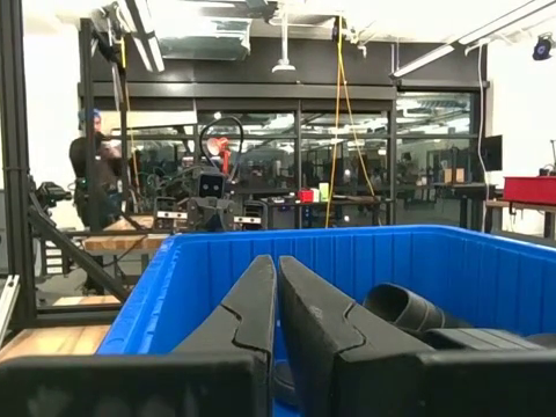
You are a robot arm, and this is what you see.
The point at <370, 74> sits 4779 millimetres from the camera.
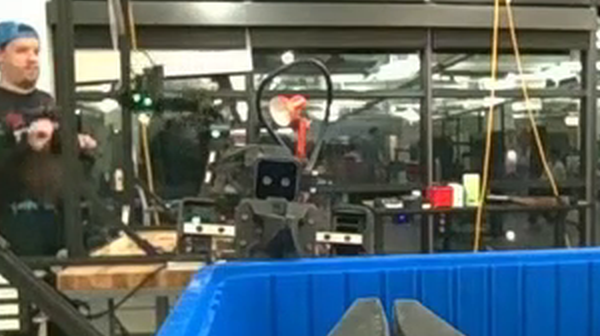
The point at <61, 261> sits 1862 millimetres from the camera.
